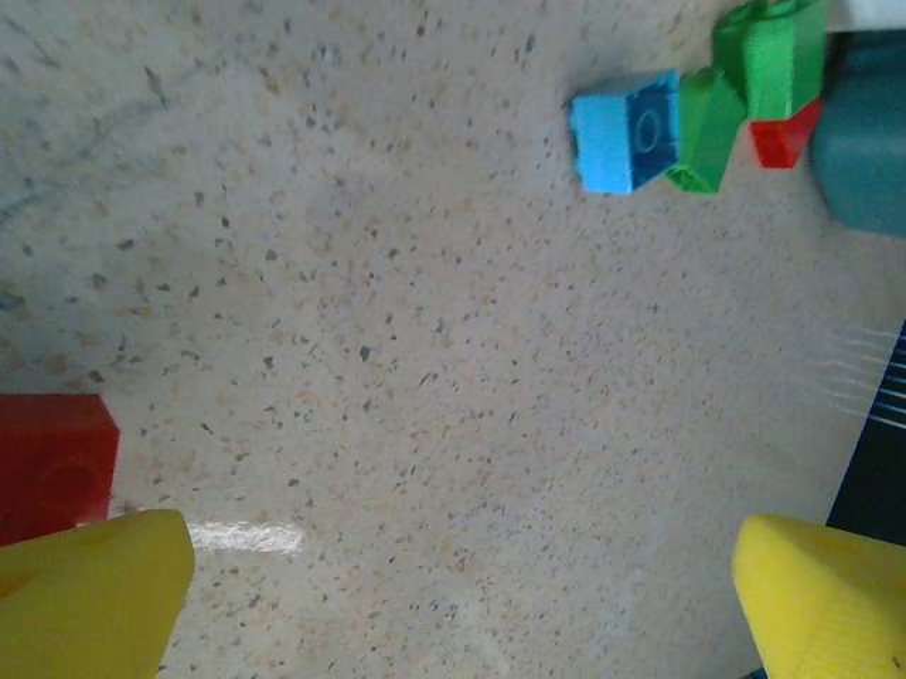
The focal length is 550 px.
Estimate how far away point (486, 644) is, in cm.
23.2
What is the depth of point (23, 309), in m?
0.10
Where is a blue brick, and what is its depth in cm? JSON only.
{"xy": [624, 120], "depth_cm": 16.8}
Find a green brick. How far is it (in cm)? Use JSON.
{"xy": [712, 112], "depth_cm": 21.5}
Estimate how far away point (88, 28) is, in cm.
9.7
